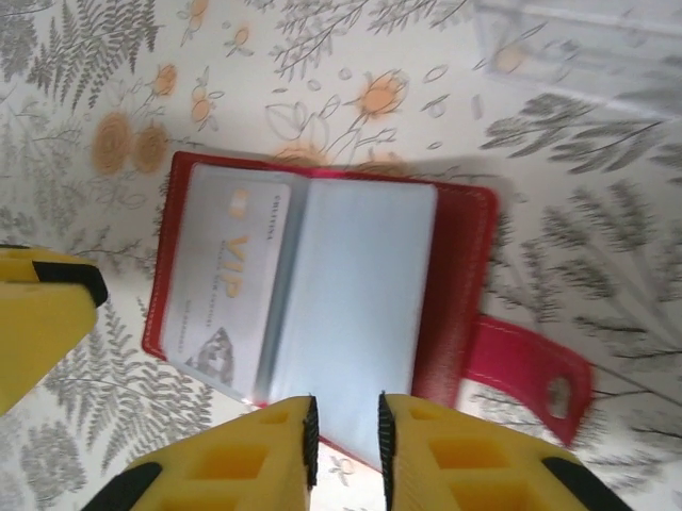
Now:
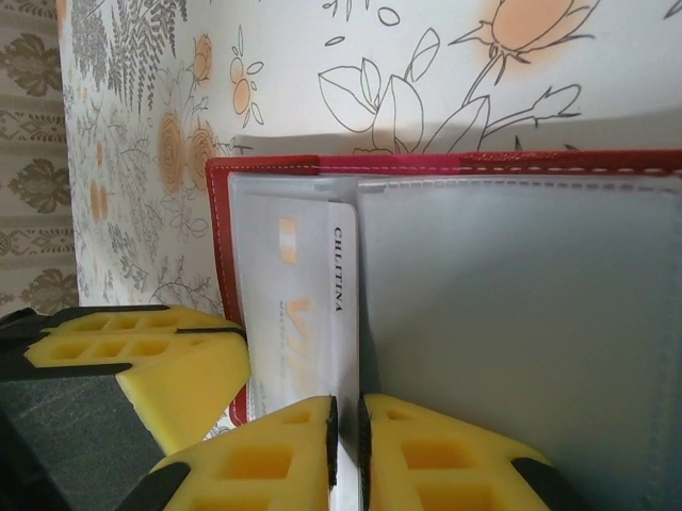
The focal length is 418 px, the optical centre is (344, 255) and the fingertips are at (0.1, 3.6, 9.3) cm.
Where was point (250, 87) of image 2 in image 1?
[210, 106]
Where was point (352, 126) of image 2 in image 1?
[286, 136]
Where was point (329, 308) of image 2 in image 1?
[263, 239]
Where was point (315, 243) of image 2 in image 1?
[261, 203]
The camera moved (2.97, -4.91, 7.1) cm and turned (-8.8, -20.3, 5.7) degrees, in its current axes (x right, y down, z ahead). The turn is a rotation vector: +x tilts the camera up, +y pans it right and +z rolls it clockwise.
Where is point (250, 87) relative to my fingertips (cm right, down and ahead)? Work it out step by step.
Same point in image 1: (210, 106)
Lens distortion: small
Corrected for the turn = (210, 106) rotated by (8.8, 20.3, -5.7) degrees = (342, 46)
Disparity in x = 342 − 250 = 92 px
Pixels from centre = 342 − 344 = -2 px
Depth = (focal length × move right − pixels from centre × move ahead) ÷ disparity = (418 × 2.97 − (-2) × 7.1) ÷ 92 = (1241.46 − (-14.2)) ÷ 92 = 1255.66 ÷ 92 = 13.6 cm
Right of the camera = (x − centre x) × depth ÷ focal length = (250 − 344) × 13.6 ÷ 418 = -3.1 cm
Down from the camera = (y − centre y) × depth ÷ focal length = (87 − 255) × 13.6 ÷ 418 = -5.5 cm
Offset = (right, down, depth) − fingertips = (-3.1, -5.5, 13.6) − (0.1, 3.6, 9.3) = (-3.2, -9.1, 4.3) cm
Between the fingers? no
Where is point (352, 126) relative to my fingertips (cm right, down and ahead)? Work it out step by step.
Same point in image 1: (286, 136)
Lens distortion: small
Corrected for the turn = (286, 136) rotated by (8.8, 20.3, -5.7) degrees = (421, 60)
Disparity in x = 421 − 352 = 69 px
Pixels from centre = 421 − 344 = 77 px
Depth = (focal length × move right − pixels from centre × move ahead) ÷ disparity = (418 × 2.97 − 77 × 7.1) ÷ 69 = (1241.46 − 546.7) ÷ 69 = 694.76 ÷ 69 = 10.1 cm
Right of the camera = (x − centre x) × depth ÷ focal length = (352 − 344) × 10.1 ÷ 418 = 0.2 cm
Down from the camera = (y − centre y) × depth ÷ focal length = (126 − 255) × 10.1 ÷ 418 = -3.1 cm
Offset = (right, down, depth) − fingertips = (0.2, -3.1, 10.1) − (0.1, 3.6, 9.3) = (0.1, -6.7, 0.8) cm
Between the fingers? no
